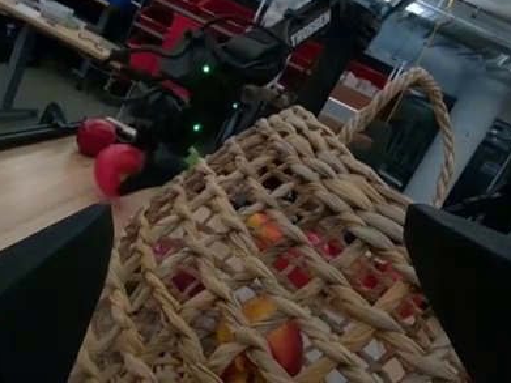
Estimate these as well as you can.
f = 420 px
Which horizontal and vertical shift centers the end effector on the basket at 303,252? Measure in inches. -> 0.7 inches right and 1.4 inches down should do it.
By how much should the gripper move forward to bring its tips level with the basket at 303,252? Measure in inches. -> Roughly 1.6 inches.
